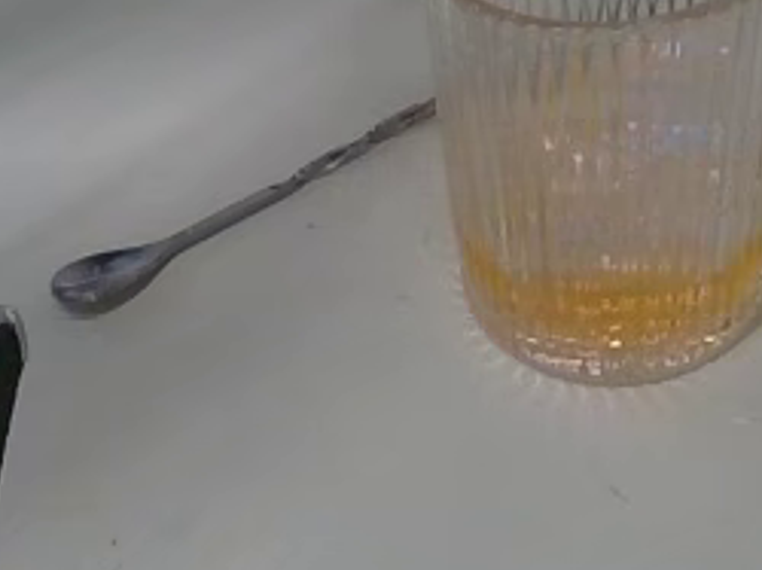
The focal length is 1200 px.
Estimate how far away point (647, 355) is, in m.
0.244
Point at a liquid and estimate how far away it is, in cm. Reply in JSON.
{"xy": [583, 324], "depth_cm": 24.2}
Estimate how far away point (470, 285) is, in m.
0.262
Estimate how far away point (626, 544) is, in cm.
22.5
